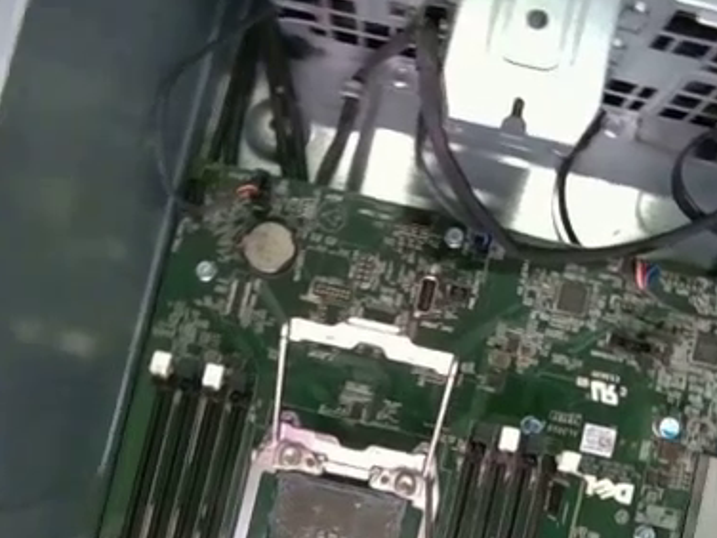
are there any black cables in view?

yes, several

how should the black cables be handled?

gently, without yanking them

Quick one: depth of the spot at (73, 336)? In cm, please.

24.4cm

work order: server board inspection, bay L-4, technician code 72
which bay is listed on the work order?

the work order lists bay L-4.

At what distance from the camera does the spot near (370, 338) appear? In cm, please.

30.2cm

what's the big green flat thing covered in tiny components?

a circuit board

